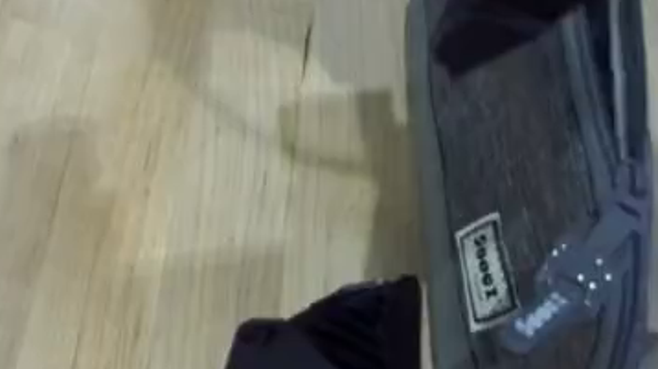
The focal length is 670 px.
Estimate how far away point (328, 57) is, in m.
0.306
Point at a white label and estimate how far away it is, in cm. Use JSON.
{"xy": [493, 301], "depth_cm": 21.6}
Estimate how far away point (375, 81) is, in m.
0.304
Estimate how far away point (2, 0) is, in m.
0.302
